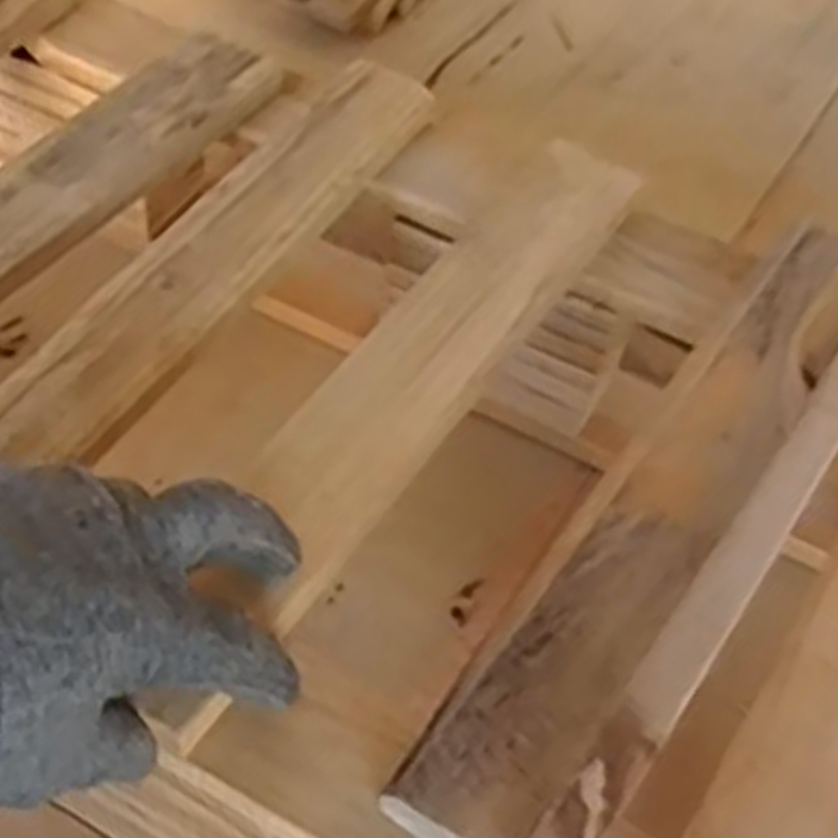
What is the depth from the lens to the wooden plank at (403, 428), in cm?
50.6
